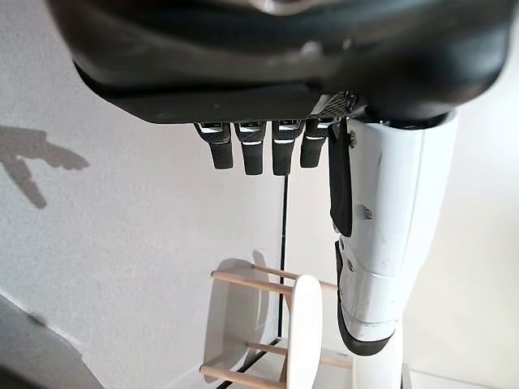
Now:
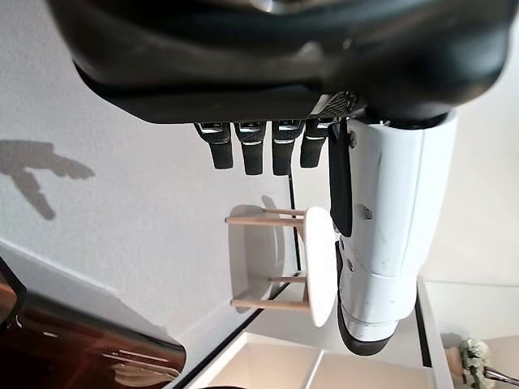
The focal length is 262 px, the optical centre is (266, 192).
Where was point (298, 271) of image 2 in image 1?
[278, 337]
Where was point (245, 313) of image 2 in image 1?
[213, 383]
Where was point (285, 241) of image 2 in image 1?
[268, 302]
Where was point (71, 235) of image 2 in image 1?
[50, 277]
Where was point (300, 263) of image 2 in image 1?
[281, 330]
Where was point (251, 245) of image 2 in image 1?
[233, 303]
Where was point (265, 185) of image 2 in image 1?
[258, 239]
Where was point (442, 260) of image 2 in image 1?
[429, 350]
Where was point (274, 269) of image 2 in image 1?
[253, 333]
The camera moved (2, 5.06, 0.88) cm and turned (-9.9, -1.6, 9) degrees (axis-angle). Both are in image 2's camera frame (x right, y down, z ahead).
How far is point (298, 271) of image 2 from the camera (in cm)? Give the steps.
Match in image 1: (278, 337)
Lens distortion: small
Corrected for the turn = (278, 337) rotated by (9.9, 1.6, -9) degrees = (302, 279)
Shift in y = 279 − 271 = 8 px, too small to triangulate
Estimated depth ≈ 163.0 cm
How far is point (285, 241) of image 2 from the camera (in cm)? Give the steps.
Match in image 1: (268, 302)
Lens distortion: small
Corrected for the turn = (268, 302) rotated by (9.9, 1.6, -9) degrees = (288, 250)
Shift in y = 250 − 241 = 9 px, too small to triangulate
Estimated depth ≈ 149.3 cm
